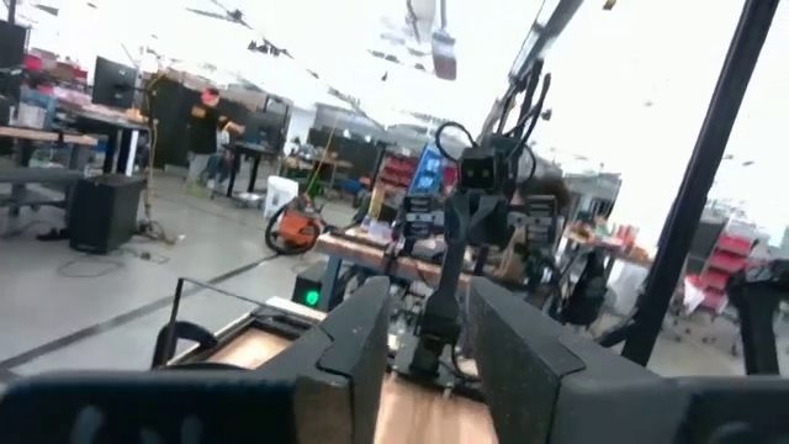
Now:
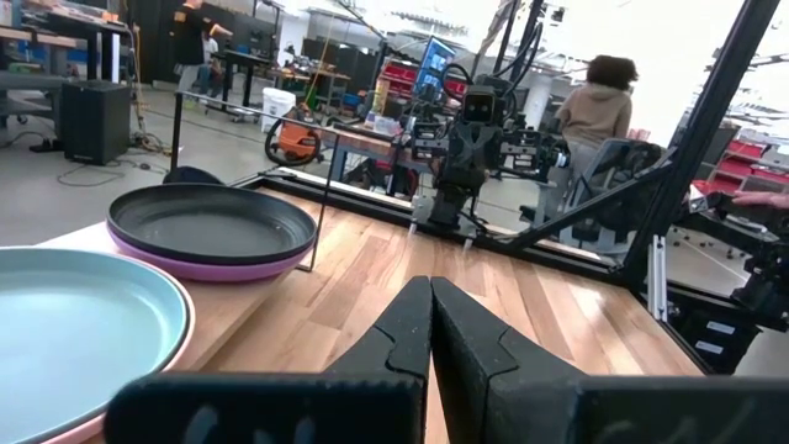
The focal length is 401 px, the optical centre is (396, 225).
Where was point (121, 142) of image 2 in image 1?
[126, 231]
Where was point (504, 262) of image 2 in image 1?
[482, 410]
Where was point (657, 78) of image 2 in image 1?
[641, 175]
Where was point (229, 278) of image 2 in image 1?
out of view
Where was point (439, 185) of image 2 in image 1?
[419, 334]
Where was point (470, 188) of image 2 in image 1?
[448, 336]
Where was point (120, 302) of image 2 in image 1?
out of view
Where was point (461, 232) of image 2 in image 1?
[440, 381]
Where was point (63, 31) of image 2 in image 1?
[88, 129]
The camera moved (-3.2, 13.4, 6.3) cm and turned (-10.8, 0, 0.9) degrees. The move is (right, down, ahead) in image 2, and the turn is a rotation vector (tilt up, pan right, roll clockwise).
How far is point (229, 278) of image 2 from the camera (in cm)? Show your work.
Match in image 1: out of view, so can't triangulate
Depth by eye ≈ 34.9 cm
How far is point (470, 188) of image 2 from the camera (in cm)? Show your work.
Match in image 1: (448, 336)
Lens distortion: small
With the camera's turn undone = (448, 336) rotated by (10.8, 0, -0.9) degrees = (447, 257)
Shift in y = 257 - 188 = 69 px
Pixels from centre = 257 - 225 = 32 px
Depth = (focal length × move down - pixels from centre × move ahead) / shift = (401 × 13.4 - 32 × 6.3) / 69 = (5373.4 - 201.6) / 69 = 5171.8 / 69 = 75.0 cm
